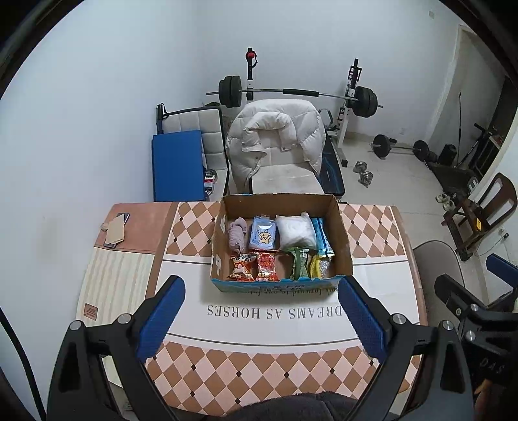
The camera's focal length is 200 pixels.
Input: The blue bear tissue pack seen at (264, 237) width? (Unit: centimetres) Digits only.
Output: 7.0
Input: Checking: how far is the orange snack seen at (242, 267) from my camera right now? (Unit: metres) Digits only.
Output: 0.470
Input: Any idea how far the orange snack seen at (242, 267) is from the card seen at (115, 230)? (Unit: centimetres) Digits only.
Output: 51.0
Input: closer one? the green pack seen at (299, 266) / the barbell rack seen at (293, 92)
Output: green pack
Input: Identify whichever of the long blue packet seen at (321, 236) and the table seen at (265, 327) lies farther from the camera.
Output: long blue packet
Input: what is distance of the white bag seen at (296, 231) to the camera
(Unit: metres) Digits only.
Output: 0.525
